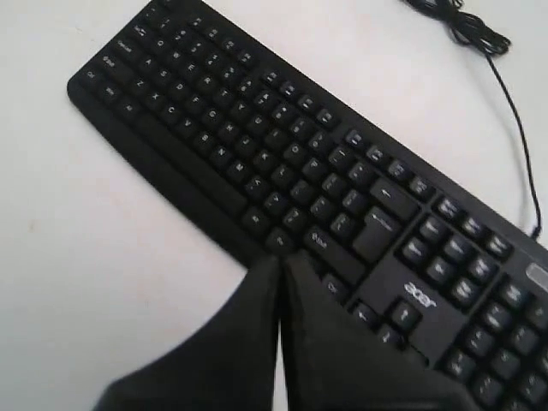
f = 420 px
**Question:** Tool tip moves 400mm along its heading. Still short of the keyboard near (x=272, y=166) afterwards? Write 1 for yes and 0 for no.
**Answer:** 0

